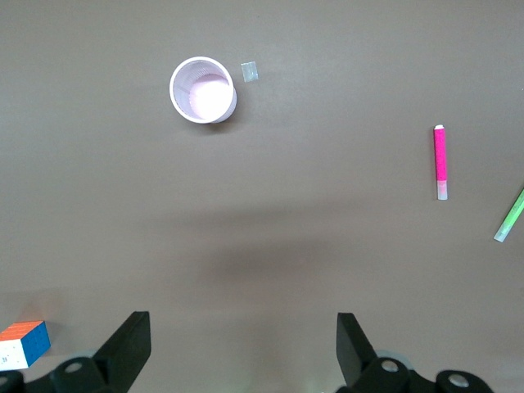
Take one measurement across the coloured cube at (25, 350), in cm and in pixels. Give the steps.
Physical span ≈ 8.6 cm
Edge pixels: (25, 322), (25, 368)
Span in pixels = 368 − 322 = 46 px
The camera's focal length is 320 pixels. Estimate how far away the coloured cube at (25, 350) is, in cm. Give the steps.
Depth = focal length × physical span / span in pixels = 320 × 8.6 / 46 = 59.8 cm
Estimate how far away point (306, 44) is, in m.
0.519
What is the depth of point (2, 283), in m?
0.605
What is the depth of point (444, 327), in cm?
62.5
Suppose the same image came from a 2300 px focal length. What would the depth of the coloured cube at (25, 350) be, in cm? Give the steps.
Depth = focal length × physical span / span in pixels = 2300 × 8.6 / 46 = 430.0 cm
